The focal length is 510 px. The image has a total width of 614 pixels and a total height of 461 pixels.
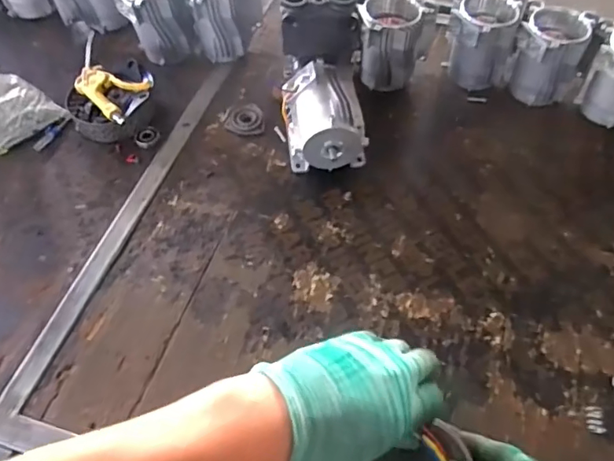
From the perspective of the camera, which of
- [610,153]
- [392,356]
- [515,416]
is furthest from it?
[610,153]

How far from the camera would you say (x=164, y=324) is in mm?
692

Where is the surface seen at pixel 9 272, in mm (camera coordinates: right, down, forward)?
(-415, 59, 738)

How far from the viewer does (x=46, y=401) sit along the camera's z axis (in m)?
0.640

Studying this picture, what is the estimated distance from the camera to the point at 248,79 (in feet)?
3.065

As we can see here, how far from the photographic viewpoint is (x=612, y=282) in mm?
713

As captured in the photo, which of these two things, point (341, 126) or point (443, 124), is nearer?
point (341, 126)

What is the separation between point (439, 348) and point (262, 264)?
27.0 centimetres

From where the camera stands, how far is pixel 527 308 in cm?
69.0

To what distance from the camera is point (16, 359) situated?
2.198 ft

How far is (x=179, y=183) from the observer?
817 millimetres

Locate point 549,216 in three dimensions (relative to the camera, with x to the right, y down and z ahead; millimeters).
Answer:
(375, -21, 777)

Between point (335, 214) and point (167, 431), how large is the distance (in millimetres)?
513

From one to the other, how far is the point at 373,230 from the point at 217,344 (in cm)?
28.0

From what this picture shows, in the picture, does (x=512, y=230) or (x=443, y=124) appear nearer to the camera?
(x=512, y=230)

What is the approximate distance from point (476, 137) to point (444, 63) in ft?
0.536

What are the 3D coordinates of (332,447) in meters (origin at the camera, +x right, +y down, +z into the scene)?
(0.016, 0.140, 0.332)

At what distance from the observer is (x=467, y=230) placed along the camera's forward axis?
2.505 feet

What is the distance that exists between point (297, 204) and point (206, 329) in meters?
0.232

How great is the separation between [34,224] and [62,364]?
0.767ft

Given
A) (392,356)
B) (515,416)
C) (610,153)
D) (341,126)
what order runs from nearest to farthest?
(392,356) → (515,416) → (341,126) → (610,153)

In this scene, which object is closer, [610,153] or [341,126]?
[341,126]

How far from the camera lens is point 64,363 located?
2.191 feet
